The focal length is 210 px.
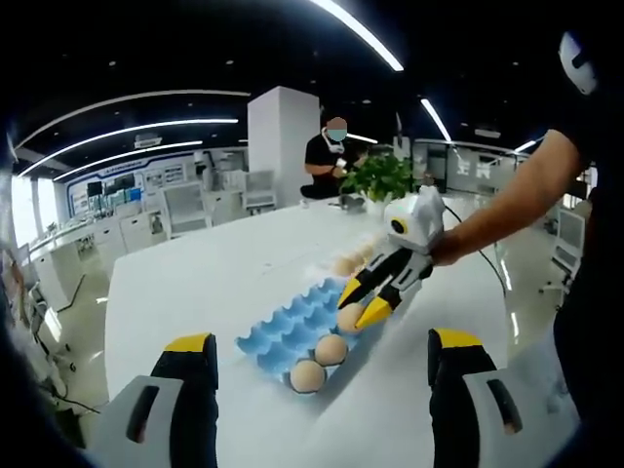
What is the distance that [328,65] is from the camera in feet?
8.780

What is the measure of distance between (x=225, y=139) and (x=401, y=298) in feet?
23.456

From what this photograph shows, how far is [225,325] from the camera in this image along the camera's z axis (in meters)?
0.323

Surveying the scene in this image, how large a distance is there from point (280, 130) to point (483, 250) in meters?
3.453

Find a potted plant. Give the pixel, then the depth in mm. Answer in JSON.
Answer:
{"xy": [375, 180], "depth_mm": 905}

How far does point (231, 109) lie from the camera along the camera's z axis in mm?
3989

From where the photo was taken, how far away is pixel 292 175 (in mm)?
3540

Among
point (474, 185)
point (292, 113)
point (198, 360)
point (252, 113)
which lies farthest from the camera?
point (474, 185)

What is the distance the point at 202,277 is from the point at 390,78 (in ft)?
14.009

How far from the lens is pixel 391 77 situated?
2851 millimetres

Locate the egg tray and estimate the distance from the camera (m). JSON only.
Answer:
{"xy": [302, 327], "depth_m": 0.285}

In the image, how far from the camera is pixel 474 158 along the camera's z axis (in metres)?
4.492

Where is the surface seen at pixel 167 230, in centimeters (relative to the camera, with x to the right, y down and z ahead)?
(-150.9, -7.1, 164.2)

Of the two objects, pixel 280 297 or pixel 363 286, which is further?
pixel 280 297

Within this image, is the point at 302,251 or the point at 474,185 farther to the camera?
the point at 474,185

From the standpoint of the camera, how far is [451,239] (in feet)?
0.854

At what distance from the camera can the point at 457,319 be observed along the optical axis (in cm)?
30.2

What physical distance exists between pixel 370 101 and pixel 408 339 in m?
5.061

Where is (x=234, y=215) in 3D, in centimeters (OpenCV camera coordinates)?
(-115.0, -29.3, 261.6)
